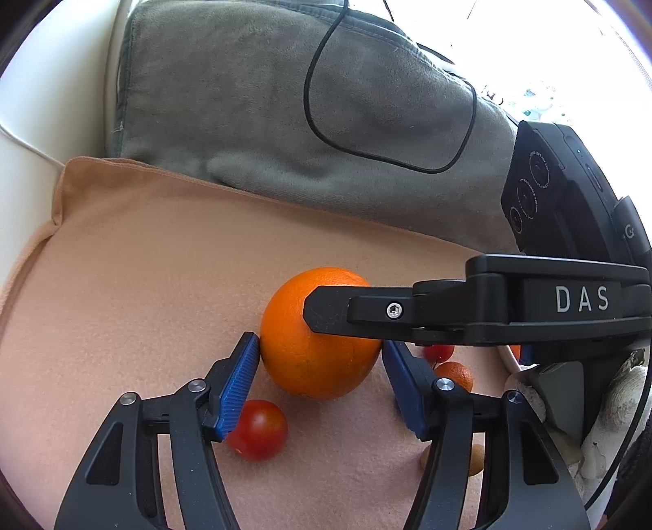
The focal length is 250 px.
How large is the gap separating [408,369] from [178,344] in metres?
0.120

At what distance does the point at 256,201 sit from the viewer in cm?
21.8

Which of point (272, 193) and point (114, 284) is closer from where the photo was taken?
point (114, 284)

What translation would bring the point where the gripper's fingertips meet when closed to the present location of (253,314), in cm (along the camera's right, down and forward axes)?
(-4.3, -0.7, 2.3)

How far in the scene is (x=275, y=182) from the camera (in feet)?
0.688

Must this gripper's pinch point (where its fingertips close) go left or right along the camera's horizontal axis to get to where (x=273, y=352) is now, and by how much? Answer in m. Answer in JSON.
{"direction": "left", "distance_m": 0.020}

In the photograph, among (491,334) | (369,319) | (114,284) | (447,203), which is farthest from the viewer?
(447,203)

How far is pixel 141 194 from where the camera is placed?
0.175m

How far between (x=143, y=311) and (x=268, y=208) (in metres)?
0.139

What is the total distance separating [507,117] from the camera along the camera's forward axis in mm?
173

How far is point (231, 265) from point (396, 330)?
0.136 meters

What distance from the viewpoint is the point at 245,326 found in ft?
0.480

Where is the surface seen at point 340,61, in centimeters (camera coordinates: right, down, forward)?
(1.4, -15.4, 13.6)

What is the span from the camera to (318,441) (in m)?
0.114

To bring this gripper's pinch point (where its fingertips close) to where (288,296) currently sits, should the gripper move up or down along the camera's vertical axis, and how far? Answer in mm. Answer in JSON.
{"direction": "up", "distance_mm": 24}

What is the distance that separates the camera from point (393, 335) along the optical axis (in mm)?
69

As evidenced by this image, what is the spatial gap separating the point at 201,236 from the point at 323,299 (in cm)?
13.7

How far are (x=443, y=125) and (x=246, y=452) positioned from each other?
0.267 meters

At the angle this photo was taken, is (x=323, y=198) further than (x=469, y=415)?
Yes

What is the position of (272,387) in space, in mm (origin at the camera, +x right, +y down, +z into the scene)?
(-27, 64, 128)

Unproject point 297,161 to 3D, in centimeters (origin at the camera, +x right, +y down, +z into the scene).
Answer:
(-2.0, -9.5, 20.0)

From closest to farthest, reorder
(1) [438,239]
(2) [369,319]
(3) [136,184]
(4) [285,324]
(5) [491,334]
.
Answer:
(5) [491,334]
(2) [369,319]
(4) [285,324]
(3) [136,184]
(1) [438,239]

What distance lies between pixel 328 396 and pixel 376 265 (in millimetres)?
145

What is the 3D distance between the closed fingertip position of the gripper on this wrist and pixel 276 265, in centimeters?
7.6

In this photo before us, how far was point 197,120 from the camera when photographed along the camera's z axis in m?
0.169

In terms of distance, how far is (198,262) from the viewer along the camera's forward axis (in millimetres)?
163

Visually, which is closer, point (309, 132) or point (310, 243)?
point (309, 132)
